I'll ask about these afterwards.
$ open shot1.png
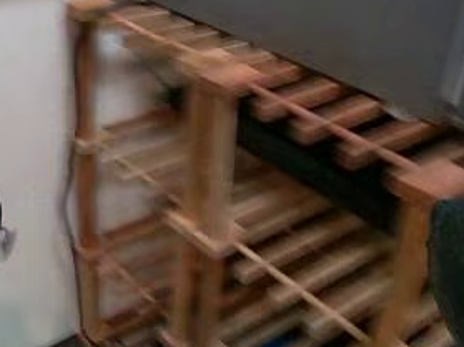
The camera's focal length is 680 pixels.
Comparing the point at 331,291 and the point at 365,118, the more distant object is the point at 331,291.
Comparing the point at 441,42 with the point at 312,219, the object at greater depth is the point at 312,219.
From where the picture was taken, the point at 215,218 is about 26.1 inches away.
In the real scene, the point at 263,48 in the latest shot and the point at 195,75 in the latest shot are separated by 3.7 inches, point to point.
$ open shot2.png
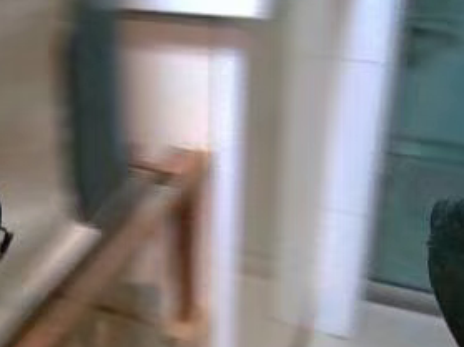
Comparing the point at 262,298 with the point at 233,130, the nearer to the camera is the point at 233,130.
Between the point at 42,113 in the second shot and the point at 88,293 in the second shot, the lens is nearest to the point at 42,113 in the second shot.
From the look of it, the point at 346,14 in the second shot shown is 39.5 inches from the camera.
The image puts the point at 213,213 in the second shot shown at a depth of 26.1 inches.
